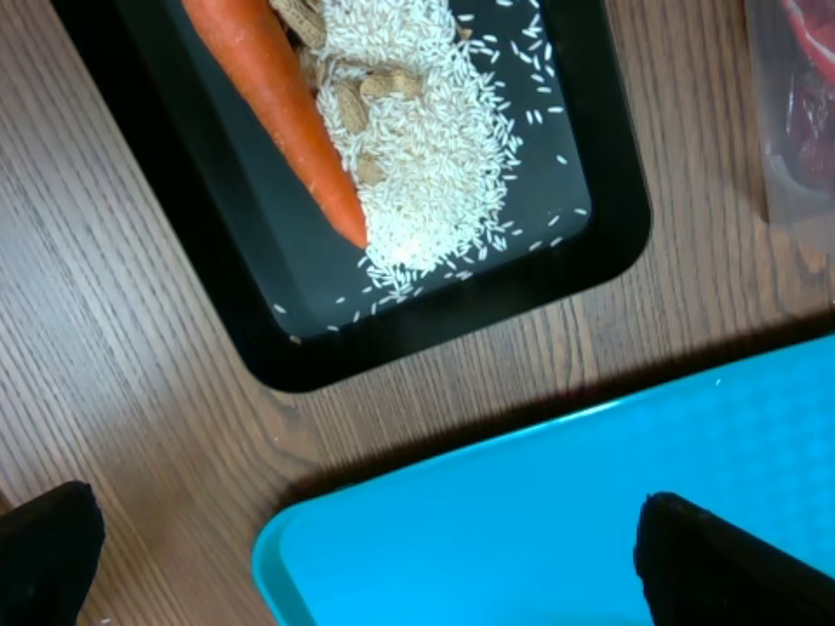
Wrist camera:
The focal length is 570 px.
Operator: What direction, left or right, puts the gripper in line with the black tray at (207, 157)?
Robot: My answer: left.
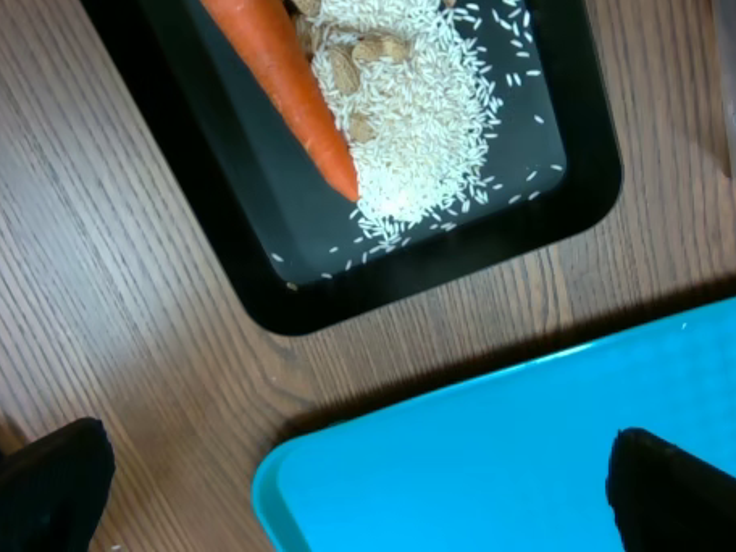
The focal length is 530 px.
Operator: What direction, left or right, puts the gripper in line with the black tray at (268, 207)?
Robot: My answer: left.
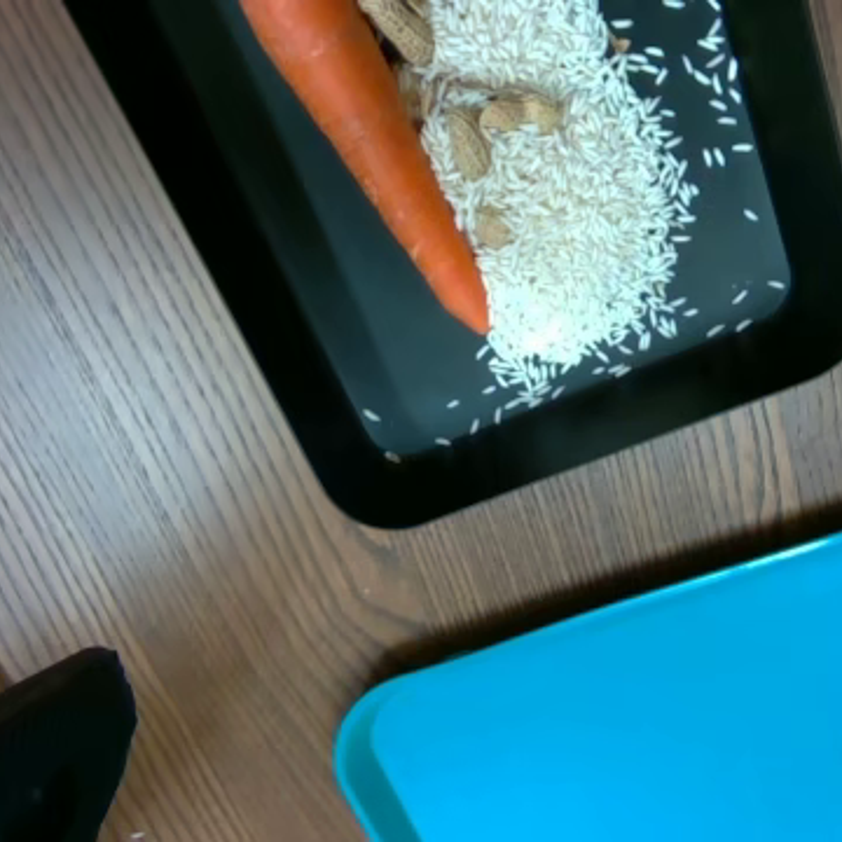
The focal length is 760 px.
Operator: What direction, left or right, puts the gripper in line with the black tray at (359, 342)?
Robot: My answer: left.
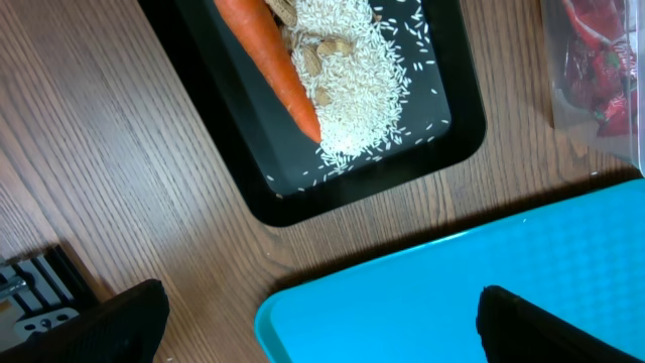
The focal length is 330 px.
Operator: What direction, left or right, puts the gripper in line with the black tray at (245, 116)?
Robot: My answer: left.
